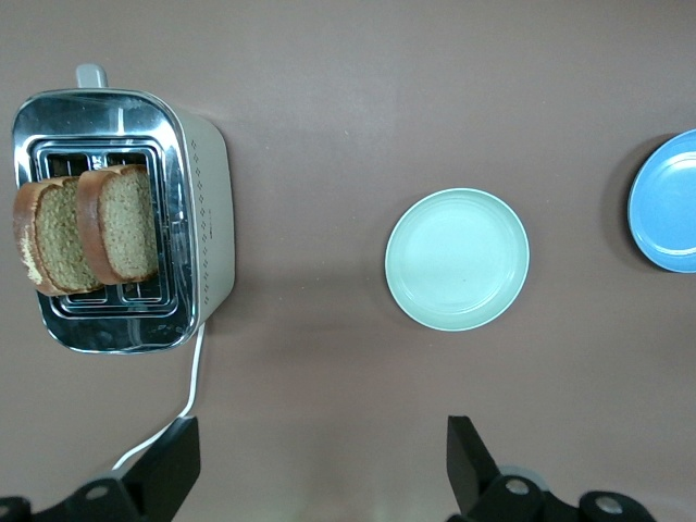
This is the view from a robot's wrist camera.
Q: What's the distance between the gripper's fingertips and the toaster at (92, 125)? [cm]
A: 34.7 cm.
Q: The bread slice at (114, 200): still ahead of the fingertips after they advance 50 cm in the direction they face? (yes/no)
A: No.
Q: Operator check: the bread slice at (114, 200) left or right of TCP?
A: Left.
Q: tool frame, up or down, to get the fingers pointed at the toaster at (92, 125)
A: Up.
